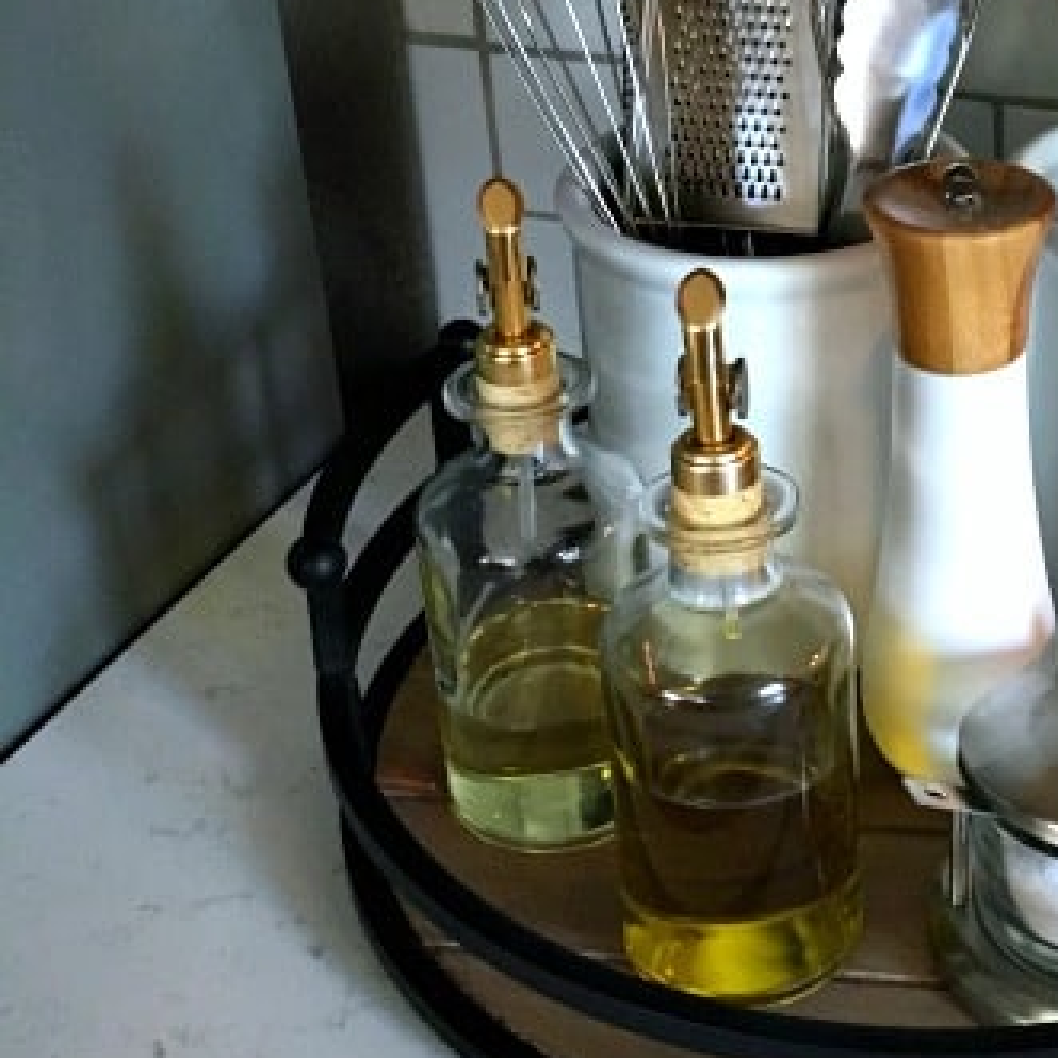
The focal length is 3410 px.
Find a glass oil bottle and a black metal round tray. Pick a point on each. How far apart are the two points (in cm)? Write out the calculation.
Glass oil bottle: pixel (733, 717), depth ≈ 97.0 cm
Black metal round tray: pixel (893, 1008), depth ≈ 96.1 cm
Gap in the image plane ≈ 9.3 cm
Depth gap = 97.0 - 96.1 = 0.9 cm
Total distance = √(gap in the image plane² + depth gap²) = √(9.3² + 0.9²) = 9.3 cm
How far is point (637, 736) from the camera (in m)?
0.961
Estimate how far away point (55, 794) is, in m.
1.085
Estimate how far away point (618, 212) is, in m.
1.044
